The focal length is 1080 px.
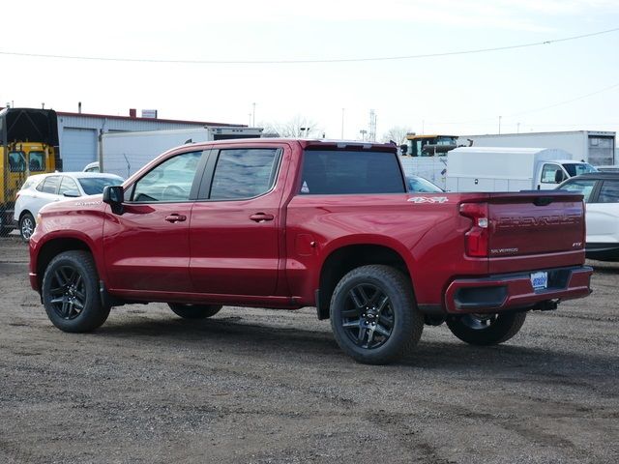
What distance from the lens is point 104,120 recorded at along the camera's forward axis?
59.7 meters

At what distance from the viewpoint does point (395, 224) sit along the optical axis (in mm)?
8672

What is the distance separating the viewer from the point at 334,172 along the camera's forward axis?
982 cm

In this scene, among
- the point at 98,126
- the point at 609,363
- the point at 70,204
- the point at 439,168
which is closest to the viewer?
the point at 609,363

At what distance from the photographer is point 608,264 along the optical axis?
20.1 m

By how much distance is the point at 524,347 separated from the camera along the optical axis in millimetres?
10008

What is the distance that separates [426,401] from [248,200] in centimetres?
289

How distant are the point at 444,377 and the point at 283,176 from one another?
232 centimetres

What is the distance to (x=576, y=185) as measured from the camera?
62.8ft

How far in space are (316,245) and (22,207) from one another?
60.3ft

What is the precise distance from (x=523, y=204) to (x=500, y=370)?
53.6 inches

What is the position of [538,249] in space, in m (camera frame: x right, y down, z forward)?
(1.88, 0.15, 8.88)

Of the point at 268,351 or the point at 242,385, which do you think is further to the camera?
the point at 268,351

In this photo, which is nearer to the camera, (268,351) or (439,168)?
(268,351)

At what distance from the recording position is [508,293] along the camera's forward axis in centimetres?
848

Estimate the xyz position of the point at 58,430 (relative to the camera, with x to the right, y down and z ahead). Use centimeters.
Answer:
(-154, 122, 664)

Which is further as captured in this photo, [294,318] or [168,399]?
[294,318]

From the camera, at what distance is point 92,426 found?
6.73 meters

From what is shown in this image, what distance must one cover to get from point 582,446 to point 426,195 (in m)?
2.84

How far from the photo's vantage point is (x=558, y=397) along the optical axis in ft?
25.1

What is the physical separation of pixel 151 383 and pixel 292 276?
173cm

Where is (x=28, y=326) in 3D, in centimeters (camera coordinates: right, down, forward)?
(-295, 99, 1136)

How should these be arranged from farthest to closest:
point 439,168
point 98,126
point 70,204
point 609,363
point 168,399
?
point 98,126 → point 439,168 → point 70,204 → point 609,363 → point 168,399
